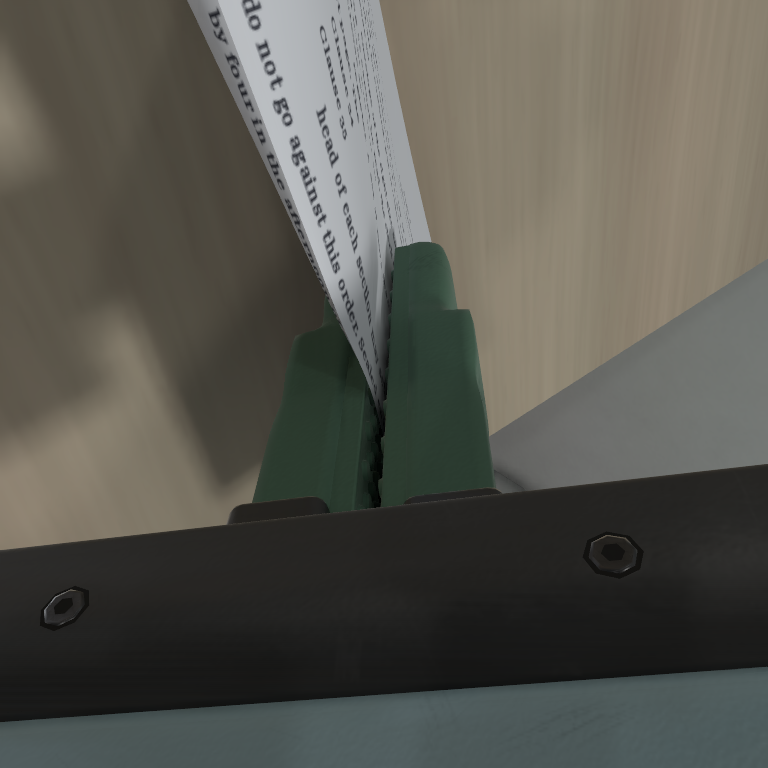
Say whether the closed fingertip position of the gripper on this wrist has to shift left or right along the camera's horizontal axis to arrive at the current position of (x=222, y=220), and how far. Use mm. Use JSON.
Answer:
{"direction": "left", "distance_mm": 57}

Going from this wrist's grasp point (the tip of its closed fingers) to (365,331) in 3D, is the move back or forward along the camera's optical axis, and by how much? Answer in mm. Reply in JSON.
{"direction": "back", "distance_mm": 46}

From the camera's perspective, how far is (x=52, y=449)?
0.227 m

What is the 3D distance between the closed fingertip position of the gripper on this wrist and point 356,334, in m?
0.052

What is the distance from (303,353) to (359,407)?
0.019 metres

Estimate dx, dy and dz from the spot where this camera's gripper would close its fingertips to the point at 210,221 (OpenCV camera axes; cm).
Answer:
(-6.0, -3.3, 8.0)

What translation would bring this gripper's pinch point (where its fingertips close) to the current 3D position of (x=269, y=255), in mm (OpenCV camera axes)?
(-43, -25, 98)

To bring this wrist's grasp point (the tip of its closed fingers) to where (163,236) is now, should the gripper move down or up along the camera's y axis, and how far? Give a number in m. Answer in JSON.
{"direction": "up", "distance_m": 0.026}

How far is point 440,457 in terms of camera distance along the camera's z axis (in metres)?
0.090

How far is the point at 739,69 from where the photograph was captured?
38.9 cm

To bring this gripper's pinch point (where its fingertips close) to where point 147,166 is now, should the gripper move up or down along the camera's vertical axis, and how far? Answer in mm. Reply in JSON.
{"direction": "up", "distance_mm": 45}

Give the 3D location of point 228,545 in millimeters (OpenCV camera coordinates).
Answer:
(-15, 16, 68)

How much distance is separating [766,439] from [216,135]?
76.5 centimetres

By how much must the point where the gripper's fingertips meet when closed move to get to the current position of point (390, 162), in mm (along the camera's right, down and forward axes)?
(-1, -32, 14)

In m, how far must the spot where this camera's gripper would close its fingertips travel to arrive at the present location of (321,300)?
0.123

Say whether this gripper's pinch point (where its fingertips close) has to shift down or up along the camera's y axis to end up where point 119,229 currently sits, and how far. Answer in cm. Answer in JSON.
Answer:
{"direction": "up", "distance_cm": 2.7}

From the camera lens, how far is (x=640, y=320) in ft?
1.393

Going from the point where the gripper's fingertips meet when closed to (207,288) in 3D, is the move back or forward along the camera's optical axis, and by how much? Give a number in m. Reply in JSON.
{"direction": "forward", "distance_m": 0.088}

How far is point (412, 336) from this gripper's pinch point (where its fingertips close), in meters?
0.039

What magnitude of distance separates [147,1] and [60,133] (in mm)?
44
